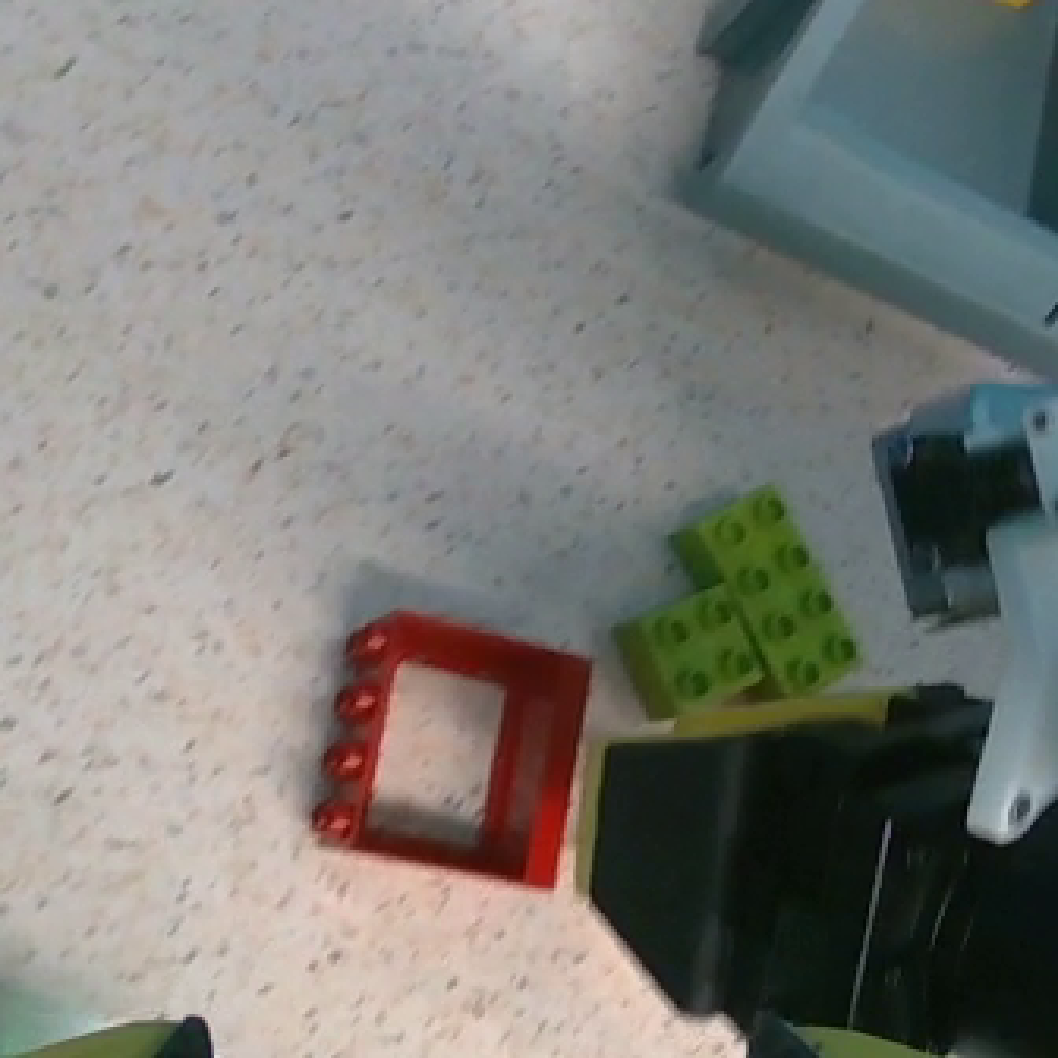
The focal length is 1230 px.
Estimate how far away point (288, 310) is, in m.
0.352
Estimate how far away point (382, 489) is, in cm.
35.5
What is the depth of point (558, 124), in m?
0.390
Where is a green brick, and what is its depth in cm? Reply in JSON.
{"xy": [688, 653], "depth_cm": 36.0}
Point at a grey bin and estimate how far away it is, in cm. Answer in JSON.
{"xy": [1009, 171], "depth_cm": 44.6}
